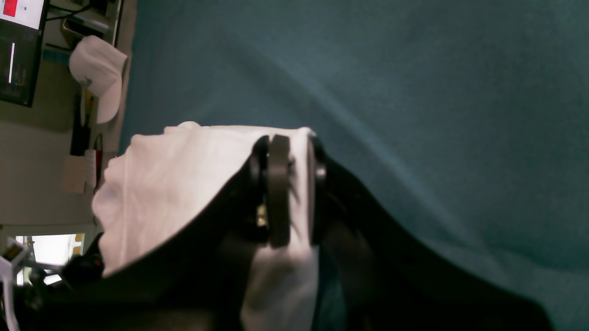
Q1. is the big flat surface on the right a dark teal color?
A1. yes, it is

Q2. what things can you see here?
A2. a pale cloth, a dark gripper, a dark teal surface, a white cap and part of a screen.

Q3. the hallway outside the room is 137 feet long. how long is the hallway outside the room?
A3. the hallway is 137 feet long.

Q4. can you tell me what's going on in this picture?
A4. a dark gripper is up close to a piece of pale cloth on a dark teal surface, with a cap and part of a screen off to the upper left.

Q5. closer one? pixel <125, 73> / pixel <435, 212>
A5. Pixel <435, 212> is nearer.

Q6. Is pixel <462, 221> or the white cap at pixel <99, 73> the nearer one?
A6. That's pixel <462, 221>.

